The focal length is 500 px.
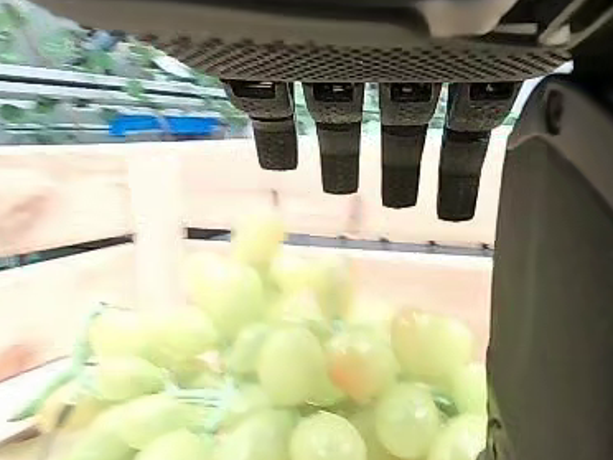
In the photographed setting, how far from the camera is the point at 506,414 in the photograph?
0.082m

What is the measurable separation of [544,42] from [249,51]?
0.042 metres

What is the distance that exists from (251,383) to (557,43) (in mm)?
139

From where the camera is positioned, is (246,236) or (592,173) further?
(246,236)

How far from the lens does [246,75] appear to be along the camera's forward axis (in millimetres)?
91

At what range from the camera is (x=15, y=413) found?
10.76 inches

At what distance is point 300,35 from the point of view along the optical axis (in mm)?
65

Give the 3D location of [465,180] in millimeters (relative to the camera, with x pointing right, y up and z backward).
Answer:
(46, 14, -140)

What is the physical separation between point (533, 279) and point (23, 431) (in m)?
0.259

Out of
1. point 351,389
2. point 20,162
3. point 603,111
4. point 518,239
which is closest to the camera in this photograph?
point 603,111

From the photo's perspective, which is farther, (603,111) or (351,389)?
(351,389)

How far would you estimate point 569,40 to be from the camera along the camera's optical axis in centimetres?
5.8

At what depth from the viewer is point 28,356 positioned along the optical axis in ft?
1.070

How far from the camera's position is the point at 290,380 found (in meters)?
0.156

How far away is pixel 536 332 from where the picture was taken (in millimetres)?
68

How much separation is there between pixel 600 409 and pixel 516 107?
0.084m

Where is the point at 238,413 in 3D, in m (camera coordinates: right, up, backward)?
(-0.020, -0.055, -0.155)

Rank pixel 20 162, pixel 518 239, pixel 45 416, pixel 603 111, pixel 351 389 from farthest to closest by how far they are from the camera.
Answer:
pixel 20 162 > pixel 45 416 > pixel 351 389 > pixel 518 239 > pixel 603 111

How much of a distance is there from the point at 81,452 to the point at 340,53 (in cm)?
15.2

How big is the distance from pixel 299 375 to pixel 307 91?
0.282 feet

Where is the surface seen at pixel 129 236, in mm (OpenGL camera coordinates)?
(-128, -5, -387)

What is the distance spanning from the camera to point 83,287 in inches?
14.17
